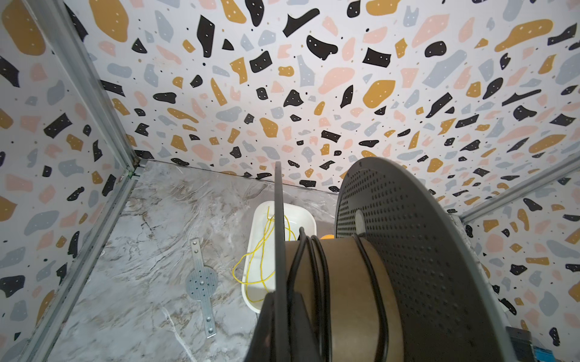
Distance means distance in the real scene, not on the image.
| direct distance the spot at (471,47)–the spot at (76,60) | 70.4 centimetres |
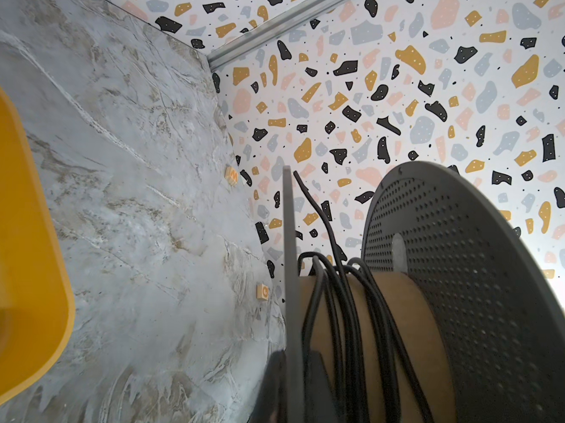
| direct distance the spot at (68,414)–the spot at (240,208) | 44.5 centimetres |
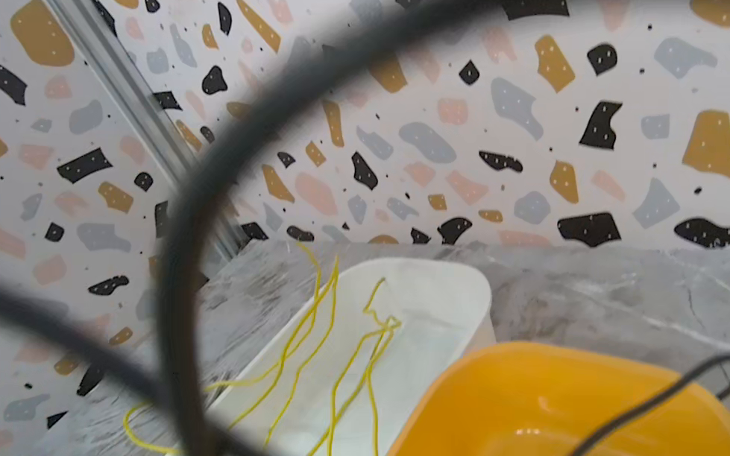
| direct distance the spot at (509,398)–the spot at (478,54) | 26.2 centimetres |
